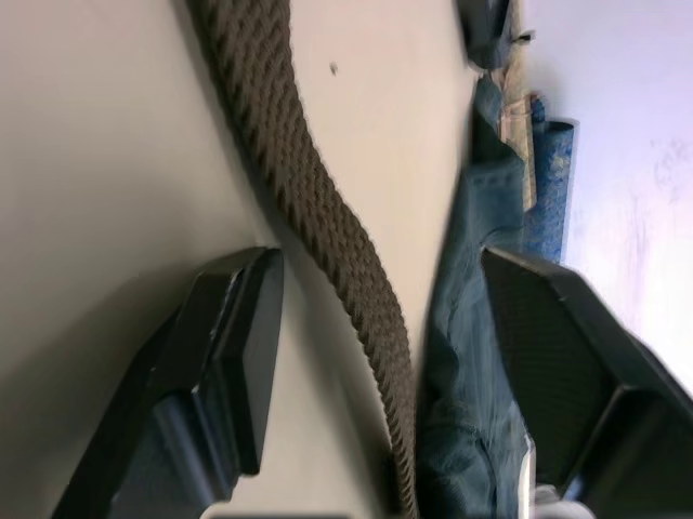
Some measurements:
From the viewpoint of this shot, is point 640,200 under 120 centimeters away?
yes

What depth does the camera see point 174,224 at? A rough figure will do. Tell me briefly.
Roughly 7 centimeters from the viewpoint.

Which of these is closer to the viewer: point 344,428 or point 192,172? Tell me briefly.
The closer one is point 192,172.

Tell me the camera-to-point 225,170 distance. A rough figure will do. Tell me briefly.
Its depth is about 8 centimeters.

